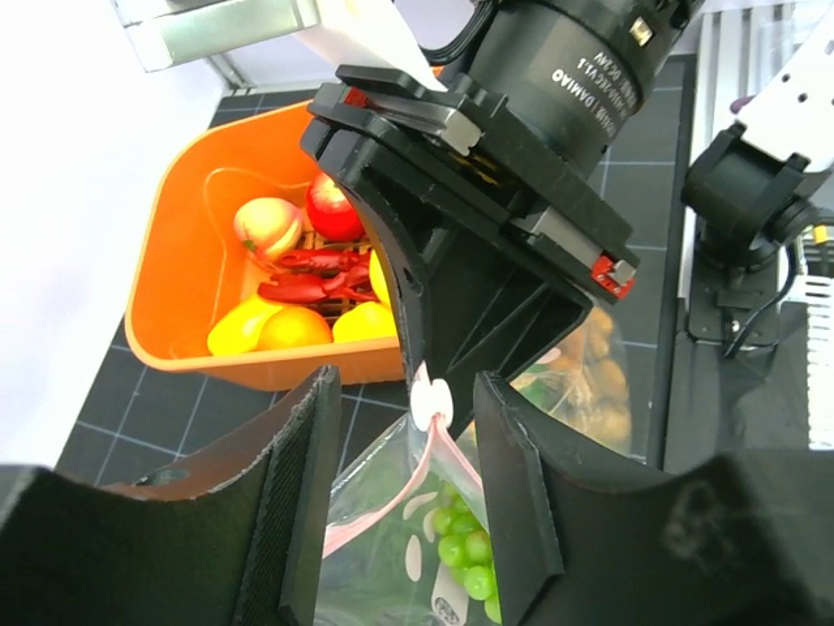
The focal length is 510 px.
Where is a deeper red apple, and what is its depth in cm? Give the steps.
Pixel: (331, 214)
Edges: (310, 185), (349, 240)
Span in pixels = √((349 - 310)² + (240 - 185)²) = 67 px
Physical span ≈ 7.3 cm
Distance from the camera = focal length × physical span / span in pixels = 510 × 7.3 / 67 = 55.6 cm
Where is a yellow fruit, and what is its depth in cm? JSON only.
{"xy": [232, 335], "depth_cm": 54.0}
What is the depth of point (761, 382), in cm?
43.5
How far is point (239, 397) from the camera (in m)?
0.609
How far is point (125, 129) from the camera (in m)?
0.731
